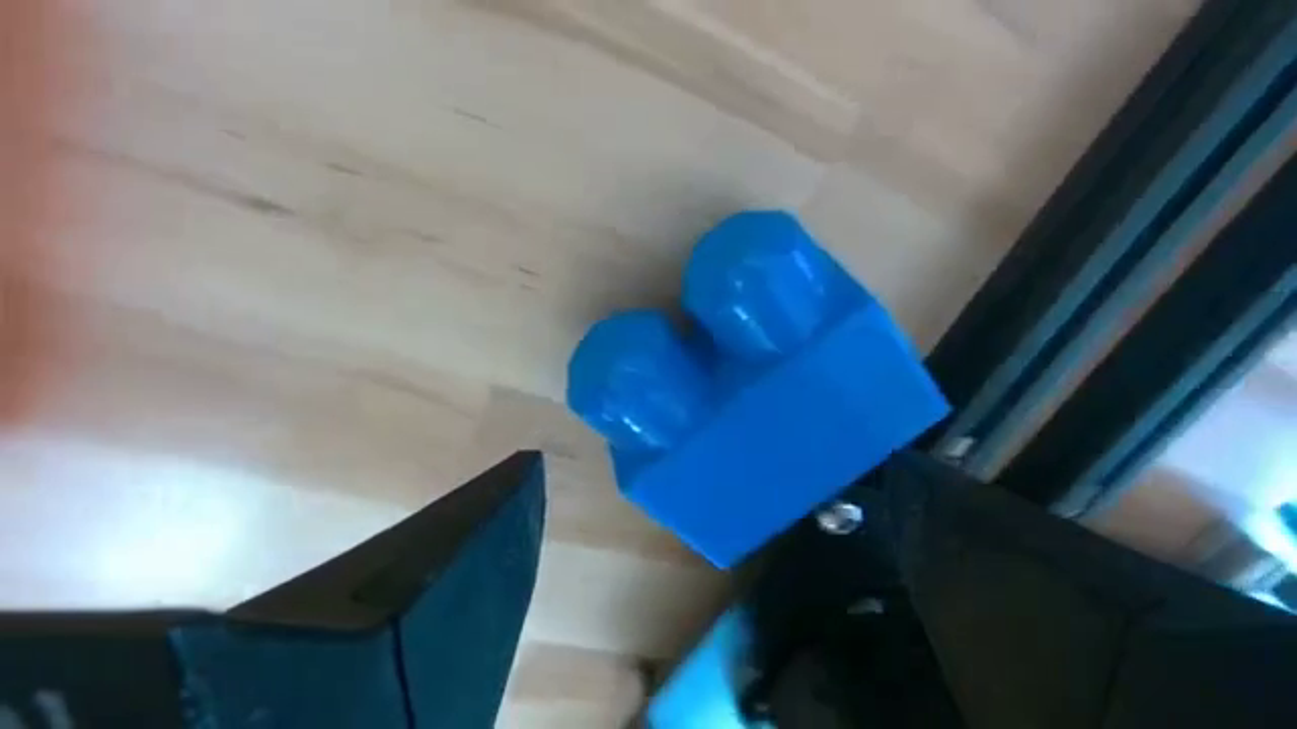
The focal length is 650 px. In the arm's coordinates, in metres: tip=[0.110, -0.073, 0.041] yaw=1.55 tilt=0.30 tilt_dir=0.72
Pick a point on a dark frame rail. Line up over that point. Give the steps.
Dark frame rail: at (1135, 304)
Where the gripper would land: (681, 382)
Offset right in the picture ≈ 0.126 m
Offset up in the picture ≈ -0.003 m
Picture right, in the arm's axes = (cos(yaw), sin(yaw)) = (cos(1.55), sin(1.55)) = (0.021, 1.000)
Picture up, in the arm's axes = (-sin(yaw), cos(yaw)) = (-1.000, 0.021)
Move = offset right · picture right + offset up · picture up = 0.126 · (0.021, 1.000) + (-0.003) · (-1.000, 0.021) = (0.006, 0.126) m
Target = tip + move = (0.110, -0.073) + (0.006, 0.126) = (0.116, 0.053) m
Distance to move = √(0.006² + 0.126²) = 0.126 m
Already lined up (within 0.02 m)? 0.126 ≥ 0.02, so no
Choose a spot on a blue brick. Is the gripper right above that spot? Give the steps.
Blue brick: at (760, 395)
Where the gripper would land: (681, 382)
Offset right in the picture ≈ 0.015 m
Offset up in the picture ≈ -0.002 m
Picture right, in the arm's axes = (cos(yaw), sin(yaw)) = (cos(1.55), sin(1.55)) = (0.021, 1.000)
Picture up, in the arm's axes = (-sin(yaw), cos(yaw)) = (-1.000, 0.021)
Move = offset right · picture right + offset up · picture up = 0.015 · (0.021, 1.000) + (-0.002) · (-1.000, 0.021) = (0.002, 0.015) m
Target = tip + move = (0.110, -0.073) + (0.002, 0.015) = (0.112, -0.058) m
Distance to move = √(0.002² + 0.015²) = 0.015 m
Lined up (within 0.02 m)? 0.015 < 0.02, so yes
